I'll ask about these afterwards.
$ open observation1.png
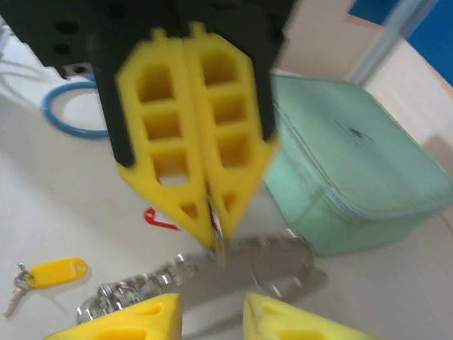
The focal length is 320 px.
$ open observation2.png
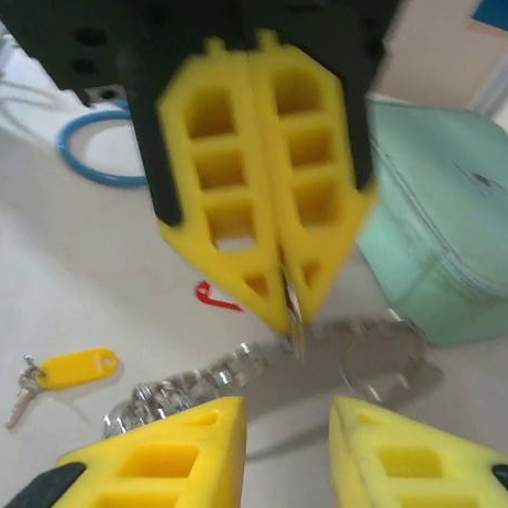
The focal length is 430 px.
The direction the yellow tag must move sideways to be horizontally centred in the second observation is right.
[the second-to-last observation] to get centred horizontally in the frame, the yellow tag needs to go right.
